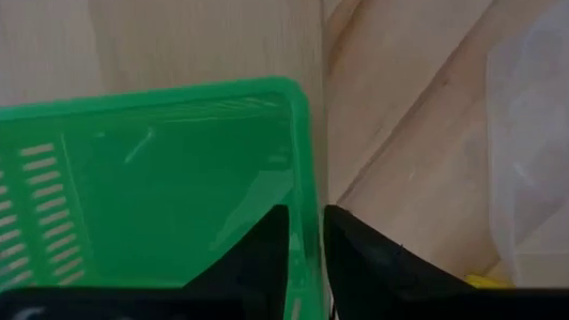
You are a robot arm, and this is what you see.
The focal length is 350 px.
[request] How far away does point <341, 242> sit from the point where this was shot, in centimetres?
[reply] 8.5 cm
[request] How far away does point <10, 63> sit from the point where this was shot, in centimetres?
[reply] 17.5 cm
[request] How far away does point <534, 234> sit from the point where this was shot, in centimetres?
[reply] 28.0 cm
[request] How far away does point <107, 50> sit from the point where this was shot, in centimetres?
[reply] 16.2 cm
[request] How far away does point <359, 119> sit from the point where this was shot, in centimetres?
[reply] 28.6 cm
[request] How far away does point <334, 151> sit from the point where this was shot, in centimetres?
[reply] 29.7 cm
